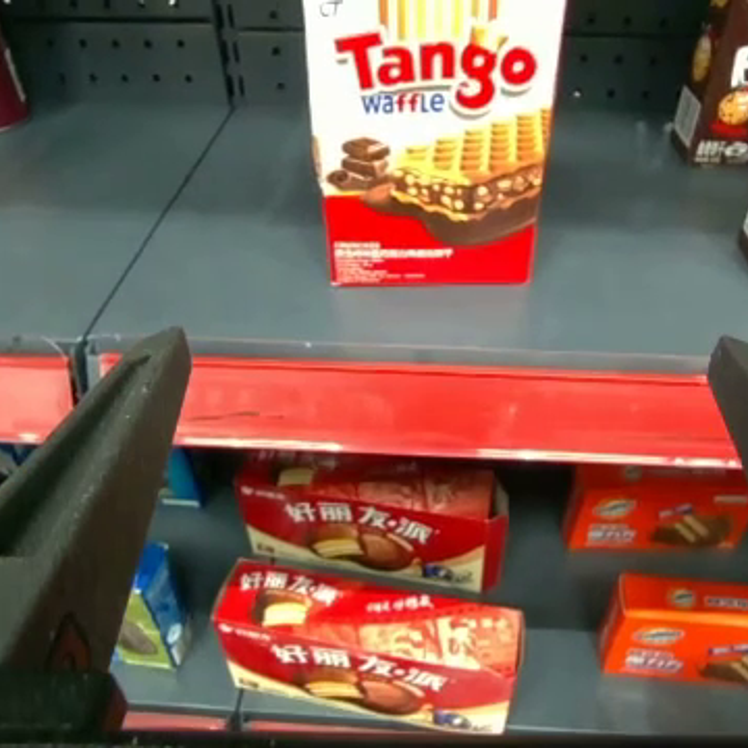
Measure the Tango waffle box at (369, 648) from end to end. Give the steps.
Real size: about 22.3 cm
Edges: (214, 619), (516, 677)
Size in the image = sqrt((516 - 214)^2 + (677 - 619)^2) = 308 px
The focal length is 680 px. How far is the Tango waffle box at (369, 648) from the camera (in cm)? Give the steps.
Depth = focal length * real size / size in the image = 680 * 22.3 / 308 = 49.2 cm
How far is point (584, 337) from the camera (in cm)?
28.3
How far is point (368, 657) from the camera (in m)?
0.482
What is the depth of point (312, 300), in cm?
30.5
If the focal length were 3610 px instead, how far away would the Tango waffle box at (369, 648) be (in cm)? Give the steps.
Depth = focal length * real size / size in the image = 3610 * 22.3 / 308 = 261.4 cm
